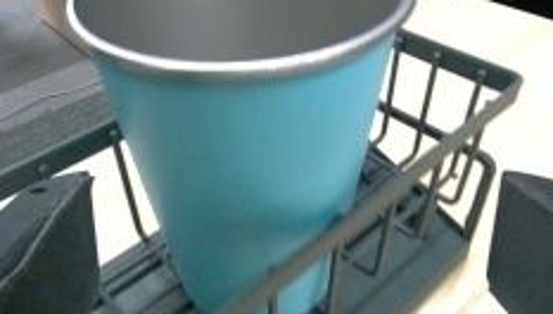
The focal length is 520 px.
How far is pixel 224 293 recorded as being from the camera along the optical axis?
0.166m

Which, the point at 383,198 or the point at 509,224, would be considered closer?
the point at 509,224

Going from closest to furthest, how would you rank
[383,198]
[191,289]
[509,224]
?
[509,224] → [383,198] → [191,289]

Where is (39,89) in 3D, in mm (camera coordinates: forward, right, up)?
(1579, -749, 213)

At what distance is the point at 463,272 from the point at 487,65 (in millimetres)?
105

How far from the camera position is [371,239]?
9.39 inches

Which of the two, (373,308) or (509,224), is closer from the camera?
(509,224)

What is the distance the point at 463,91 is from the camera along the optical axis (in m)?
0.382

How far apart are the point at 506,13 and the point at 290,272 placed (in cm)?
43.4

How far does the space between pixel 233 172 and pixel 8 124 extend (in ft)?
4.985

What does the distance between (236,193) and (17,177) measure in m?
0.082

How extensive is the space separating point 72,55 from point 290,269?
5.881ft

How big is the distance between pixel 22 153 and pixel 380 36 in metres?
1.417

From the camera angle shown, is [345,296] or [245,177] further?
[345,296]

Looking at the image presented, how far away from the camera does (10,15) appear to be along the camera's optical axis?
1.989 meters

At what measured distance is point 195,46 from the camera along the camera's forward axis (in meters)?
0.175

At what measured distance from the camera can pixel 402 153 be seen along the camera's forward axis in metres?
0.326

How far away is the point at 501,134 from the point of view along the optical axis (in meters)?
0.342

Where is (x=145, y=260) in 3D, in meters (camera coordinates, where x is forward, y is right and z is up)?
(0.215, -0.055, -0.044)

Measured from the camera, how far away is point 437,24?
46.6cm

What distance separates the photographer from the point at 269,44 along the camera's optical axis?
7.02 inches

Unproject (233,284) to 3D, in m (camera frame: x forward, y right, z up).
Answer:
(0.159, -0.013, -0.040)

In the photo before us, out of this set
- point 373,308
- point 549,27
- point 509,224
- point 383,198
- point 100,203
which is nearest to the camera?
point 509,224
